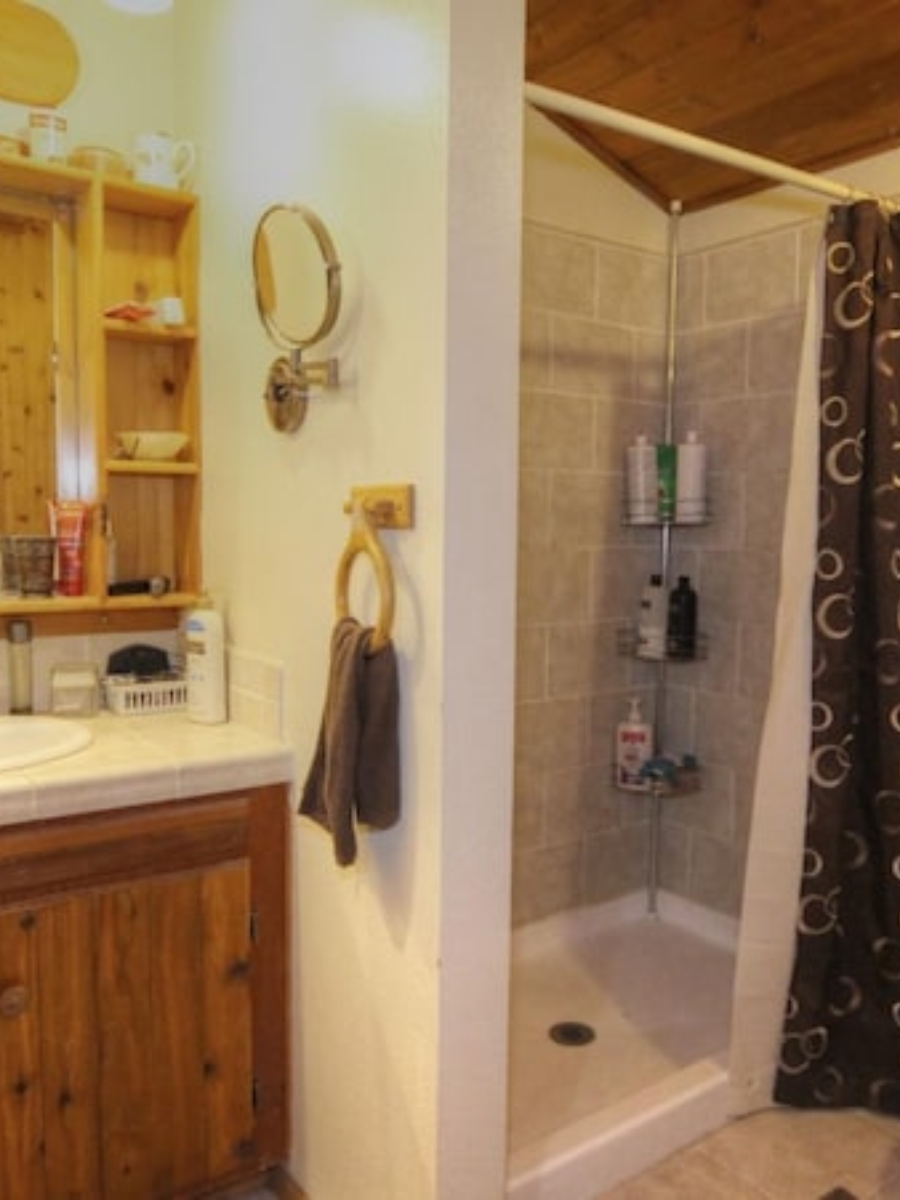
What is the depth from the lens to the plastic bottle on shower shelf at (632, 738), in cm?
276.4
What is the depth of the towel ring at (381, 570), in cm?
143.2
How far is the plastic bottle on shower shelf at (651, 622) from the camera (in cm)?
274.4
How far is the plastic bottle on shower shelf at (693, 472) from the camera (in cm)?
270.5
